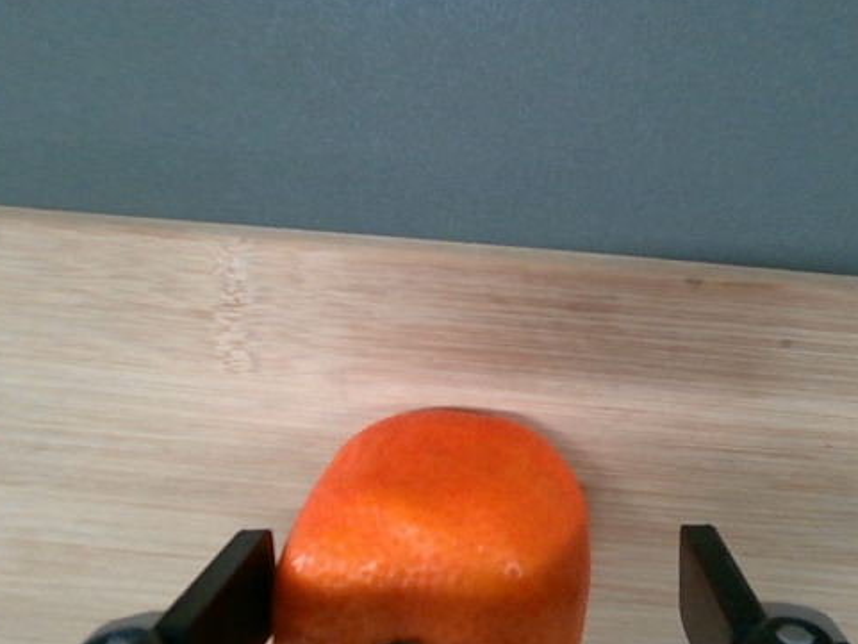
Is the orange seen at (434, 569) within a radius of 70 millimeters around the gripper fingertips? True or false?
True.

